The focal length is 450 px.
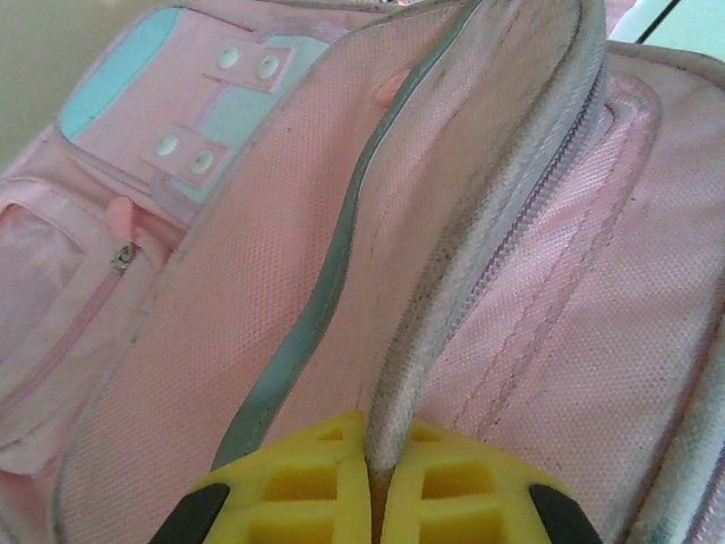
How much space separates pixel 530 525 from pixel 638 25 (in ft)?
1.074

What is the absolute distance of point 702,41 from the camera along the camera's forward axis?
0.864 ft

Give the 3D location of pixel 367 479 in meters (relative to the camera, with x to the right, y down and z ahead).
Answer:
(0.001, 0.031, 0.067)

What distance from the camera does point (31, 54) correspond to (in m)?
0.322

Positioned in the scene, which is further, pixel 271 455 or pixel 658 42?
pixel 658 42

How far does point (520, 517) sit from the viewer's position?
57mm

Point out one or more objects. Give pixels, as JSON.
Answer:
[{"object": "backpack", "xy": [227, 340]}]

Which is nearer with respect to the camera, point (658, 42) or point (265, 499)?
point (265, 499)

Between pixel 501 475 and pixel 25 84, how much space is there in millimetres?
413

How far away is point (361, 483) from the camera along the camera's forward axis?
6.5 cm

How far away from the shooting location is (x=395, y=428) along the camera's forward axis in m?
0.073

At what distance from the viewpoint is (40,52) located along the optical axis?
32.4 centimetres

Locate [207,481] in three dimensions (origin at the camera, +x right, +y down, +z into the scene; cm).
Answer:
(-2.2, 3.0, 6.5)

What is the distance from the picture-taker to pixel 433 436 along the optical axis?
0.260 feet

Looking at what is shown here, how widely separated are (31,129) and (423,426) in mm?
401

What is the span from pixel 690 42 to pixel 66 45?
42.4cm

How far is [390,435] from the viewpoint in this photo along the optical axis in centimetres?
7.3
